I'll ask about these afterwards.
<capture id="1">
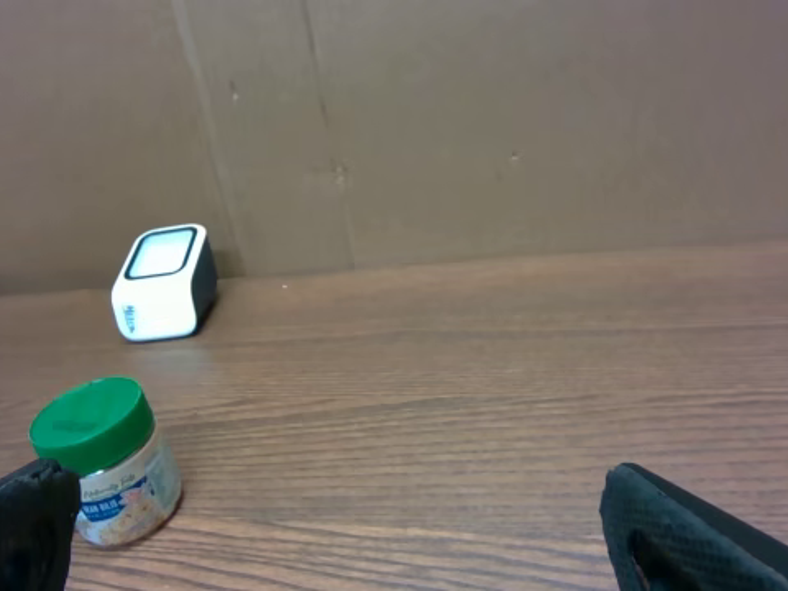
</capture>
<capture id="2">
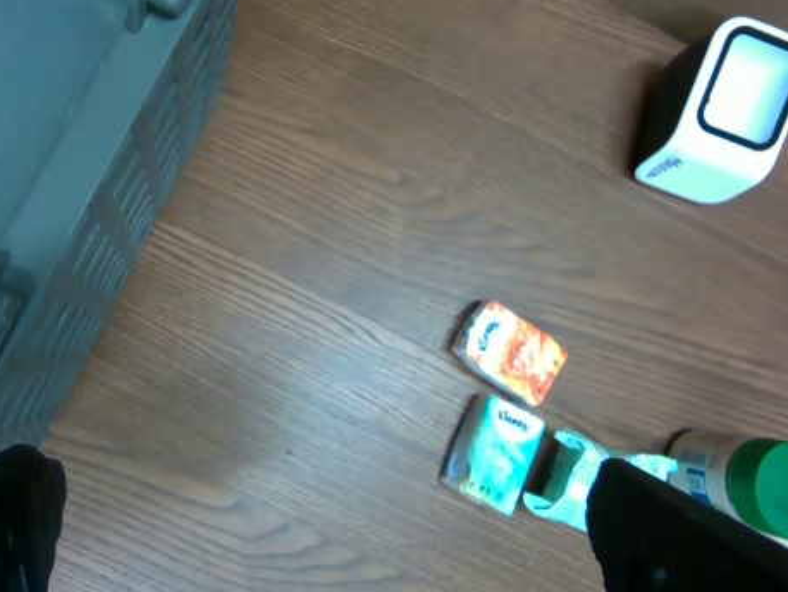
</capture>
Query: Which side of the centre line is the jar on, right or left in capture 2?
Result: right
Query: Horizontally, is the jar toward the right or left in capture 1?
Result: left
